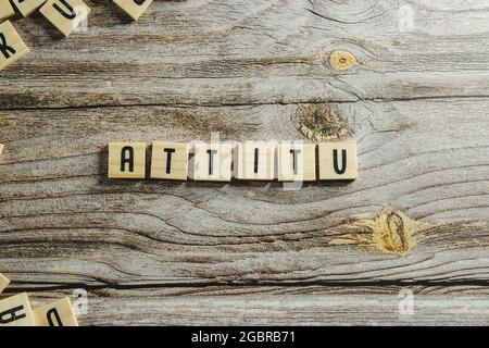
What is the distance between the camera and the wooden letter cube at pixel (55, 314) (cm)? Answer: Approximately 43.4 cm.
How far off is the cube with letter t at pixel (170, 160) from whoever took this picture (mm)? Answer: Approximately 438 mm.
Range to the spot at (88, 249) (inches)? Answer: Approximately 17.3 in.
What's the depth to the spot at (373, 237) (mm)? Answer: Approximately 440 mm.
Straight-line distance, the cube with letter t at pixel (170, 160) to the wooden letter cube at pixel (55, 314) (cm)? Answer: Approximately 9.6 cm.
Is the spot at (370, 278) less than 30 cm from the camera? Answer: No.
